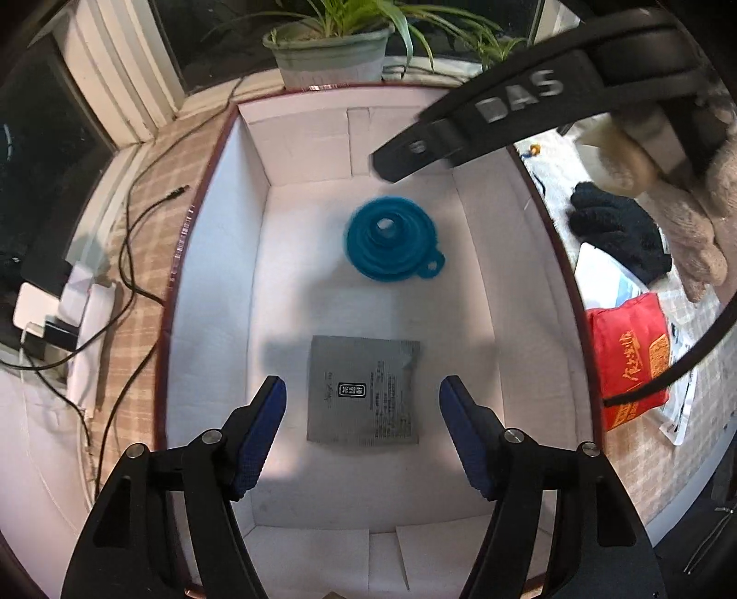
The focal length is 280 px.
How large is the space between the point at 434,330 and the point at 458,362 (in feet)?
0.096

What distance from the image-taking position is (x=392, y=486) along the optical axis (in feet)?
0.525

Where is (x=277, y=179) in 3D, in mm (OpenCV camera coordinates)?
(-83, -122, 247)

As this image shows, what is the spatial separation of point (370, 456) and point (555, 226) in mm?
174

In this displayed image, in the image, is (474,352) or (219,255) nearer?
(219,255)

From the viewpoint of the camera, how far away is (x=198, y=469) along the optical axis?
0.058m

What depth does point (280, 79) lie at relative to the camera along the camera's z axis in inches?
13.20

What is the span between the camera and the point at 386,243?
197 millimetres

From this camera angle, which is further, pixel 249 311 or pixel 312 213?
pixel 312 213

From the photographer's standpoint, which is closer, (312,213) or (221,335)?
(221,335)

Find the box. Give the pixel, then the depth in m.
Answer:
(216, 258), 0.152 m

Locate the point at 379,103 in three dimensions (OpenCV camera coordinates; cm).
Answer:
(1.3, -15.5, 17.6)

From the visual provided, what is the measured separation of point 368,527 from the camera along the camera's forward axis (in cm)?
14.9

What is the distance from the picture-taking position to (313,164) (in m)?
0.234

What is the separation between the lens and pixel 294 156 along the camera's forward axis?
8.77 inches

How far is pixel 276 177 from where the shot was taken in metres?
0.243

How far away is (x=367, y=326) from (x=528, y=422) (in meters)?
0.128

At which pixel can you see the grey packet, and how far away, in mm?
[364,389], 183 mm

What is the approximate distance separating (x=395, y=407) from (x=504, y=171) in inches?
6.65
